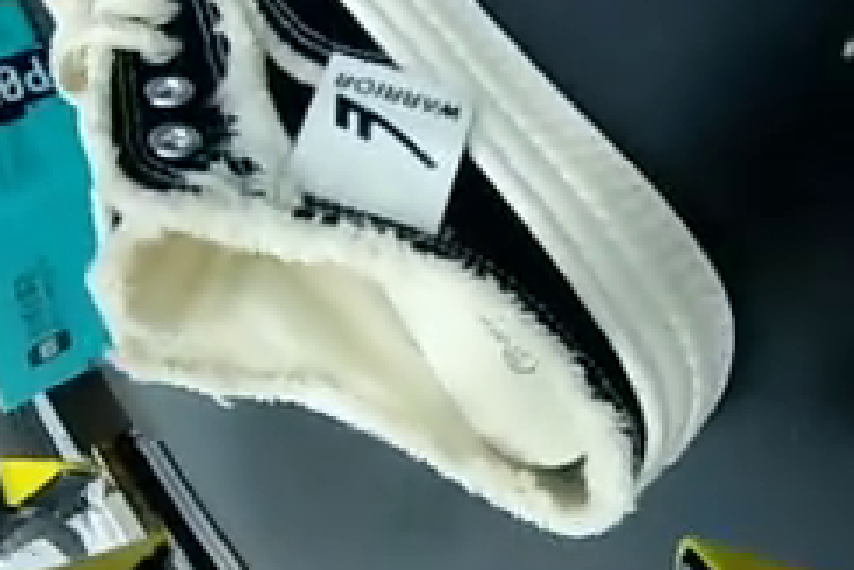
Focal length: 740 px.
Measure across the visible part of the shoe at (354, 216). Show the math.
Real size ~ 13.0 cm
Edge pixels: (176, 384), (526, 56)
Size in pixels = sqrt((526 - 176)**2 + (384 - 56)**2) = 480 px
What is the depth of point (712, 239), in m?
0.164
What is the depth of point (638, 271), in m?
0.161
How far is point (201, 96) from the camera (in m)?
0.163
